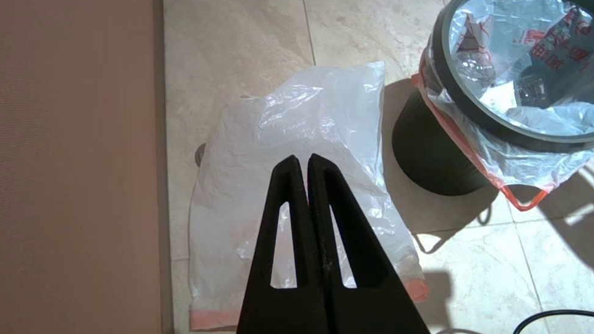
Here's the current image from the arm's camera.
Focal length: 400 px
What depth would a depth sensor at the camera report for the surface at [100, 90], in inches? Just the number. 16.1
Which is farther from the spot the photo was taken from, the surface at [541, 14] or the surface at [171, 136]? surface at [171, 136]
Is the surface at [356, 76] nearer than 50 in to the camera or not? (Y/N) Y
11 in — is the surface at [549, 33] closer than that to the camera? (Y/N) N
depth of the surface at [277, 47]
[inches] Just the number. 32.6
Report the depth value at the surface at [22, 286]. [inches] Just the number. 9.8
